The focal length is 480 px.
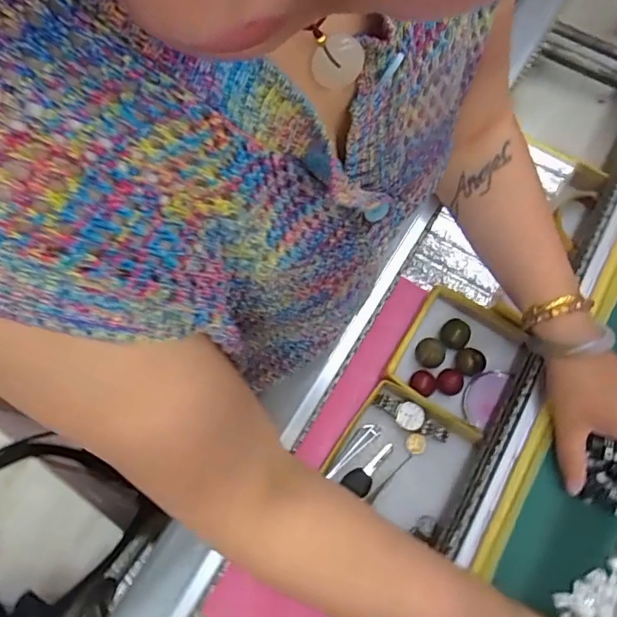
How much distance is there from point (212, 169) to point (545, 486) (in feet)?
1.146

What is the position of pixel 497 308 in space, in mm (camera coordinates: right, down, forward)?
(194, 0, 495)

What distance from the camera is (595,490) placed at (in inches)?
14.72

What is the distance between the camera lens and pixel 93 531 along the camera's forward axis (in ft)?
1.843

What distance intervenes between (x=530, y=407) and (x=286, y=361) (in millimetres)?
209

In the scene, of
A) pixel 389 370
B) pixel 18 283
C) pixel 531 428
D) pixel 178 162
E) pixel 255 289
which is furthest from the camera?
pixel 389 370

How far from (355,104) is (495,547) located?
0.327 metres

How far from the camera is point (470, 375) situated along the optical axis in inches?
19.00

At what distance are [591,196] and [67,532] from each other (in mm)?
719

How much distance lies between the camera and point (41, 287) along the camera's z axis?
0.164m

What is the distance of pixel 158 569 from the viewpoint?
13.87 inches

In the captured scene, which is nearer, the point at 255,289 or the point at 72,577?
the point at 255,289

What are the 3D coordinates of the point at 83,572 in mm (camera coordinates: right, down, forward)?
(-253, 296, 544)

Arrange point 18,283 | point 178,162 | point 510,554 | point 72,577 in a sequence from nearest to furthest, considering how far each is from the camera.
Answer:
point 18,283 < point 178,162 < point 510,554 < point 72,577

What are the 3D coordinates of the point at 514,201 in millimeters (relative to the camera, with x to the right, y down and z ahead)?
(175, -91, 412)

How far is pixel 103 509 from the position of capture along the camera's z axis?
1.961 ft

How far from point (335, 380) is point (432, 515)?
16.3 centimetres

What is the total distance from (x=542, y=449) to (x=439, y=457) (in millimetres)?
108

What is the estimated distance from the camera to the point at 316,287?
0.277m

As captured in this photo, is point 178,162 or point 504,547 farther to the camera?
point 504,547

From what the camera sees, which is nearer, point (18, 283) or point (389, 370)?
point (18, 283)

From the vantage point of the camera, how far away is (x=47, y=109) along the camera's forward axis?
153 millimetres

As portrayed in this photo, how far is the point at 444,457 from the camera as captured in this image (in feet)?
1.539
